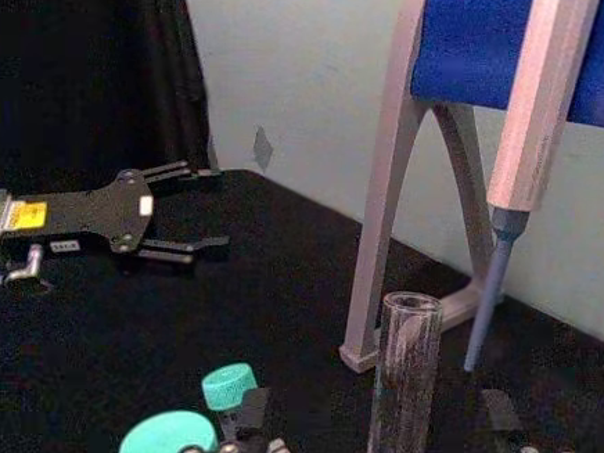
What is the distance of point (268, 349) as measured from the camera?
1.497ft

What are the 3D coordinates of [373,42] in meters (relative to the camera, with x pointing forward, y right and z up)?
(0.563, 0.075, 0.191)

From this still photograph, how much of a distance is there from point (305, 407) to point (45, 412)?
0.639 ft

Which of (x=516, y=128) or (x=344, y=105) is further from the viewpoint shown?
(x=344, y=105)

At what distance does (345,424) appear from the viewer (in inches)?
14.44

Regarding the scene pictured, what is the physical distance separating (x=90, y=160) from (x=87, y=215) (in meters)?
0.621

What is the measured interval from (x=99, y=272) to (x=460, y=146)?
429 millimetres

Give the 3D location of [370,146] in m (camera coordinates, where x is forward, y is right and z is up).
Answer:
(0.620, 0.079, 0.092)

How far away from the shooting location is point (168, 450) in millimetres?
195

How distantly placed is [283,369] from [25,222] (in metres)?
0.212

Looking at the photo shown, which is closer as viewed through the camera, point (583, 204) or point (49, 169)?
point (583, 204)

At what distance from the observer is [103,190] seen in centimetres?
41.3

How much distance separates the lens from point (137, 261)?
14.95 inches

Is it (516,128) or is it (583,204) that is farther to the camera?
(583,204)

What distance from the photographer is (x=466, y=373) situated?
0.397 metres

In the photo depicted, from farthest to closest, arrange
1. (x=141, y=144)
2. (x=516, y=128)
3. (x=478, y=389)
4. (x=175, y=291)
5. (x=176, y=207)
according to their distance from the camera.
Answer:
(x=141, y=144), (x=176, y=207), (x=175, y=291), (x=478, y=389), (x=516, y=128)

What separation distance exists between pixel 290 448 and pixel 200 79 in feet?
2.502

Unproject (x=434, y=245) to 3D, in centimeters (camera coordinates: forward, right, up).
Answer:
(56.5, 14.0, -2.0)

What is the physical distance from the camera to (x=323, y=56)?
2.127 ft

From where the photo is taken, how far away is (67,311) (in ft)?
1.831

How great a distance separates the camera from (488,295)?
11.10 inches

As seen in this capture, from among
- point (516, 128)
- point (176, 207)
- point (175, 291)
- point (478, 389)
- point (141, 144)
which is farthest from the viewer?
point (141, 144)

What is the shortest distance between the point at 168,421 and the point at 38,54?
0.835 metres
